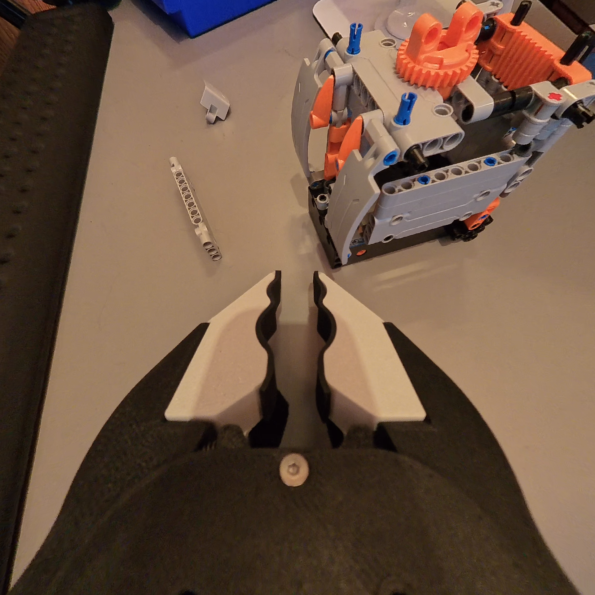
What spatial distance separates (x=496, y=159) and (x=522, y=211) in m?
0.10

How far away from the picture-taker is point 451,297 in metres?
0.17

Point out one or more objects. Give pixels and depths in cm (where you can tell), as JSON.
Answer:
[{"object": "grey counter", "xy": [451, 338], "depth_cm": 15.6}, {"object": "grey-and-orange brick model", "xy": [428, 154]}]

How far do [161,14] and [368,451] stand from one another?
0.52 m

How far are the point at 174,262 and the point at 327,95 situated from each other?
0.483 ft

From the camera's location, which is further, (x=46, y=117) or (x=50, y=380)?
(x=46, y=117)

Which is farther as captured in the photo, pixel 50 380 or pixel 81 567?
pixel 50 380

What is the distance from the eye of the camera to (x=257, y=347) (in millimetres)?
83

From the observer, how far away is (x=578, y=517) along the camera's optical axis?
0.399ft

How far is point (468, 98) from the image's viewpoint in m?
0.09

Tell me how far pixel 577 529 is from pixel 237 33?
0.51 metres

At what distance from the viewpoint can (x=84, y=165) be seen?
0.23m

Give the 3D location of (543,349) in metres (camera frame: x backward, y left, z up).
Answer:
(-0.150, -0.148, -0.031)

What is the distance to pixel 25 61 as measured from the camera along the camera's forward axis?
264 millimetres

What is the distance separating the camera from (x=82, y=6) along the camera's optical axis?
30.3cm

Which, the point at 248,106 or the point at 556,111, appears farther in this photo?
the point at 248,106

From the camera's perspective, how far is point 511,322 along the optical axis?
157mm

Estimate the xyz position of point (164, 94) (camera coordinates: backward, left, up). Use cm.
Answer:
(-26.5, 14.2, 21.6)
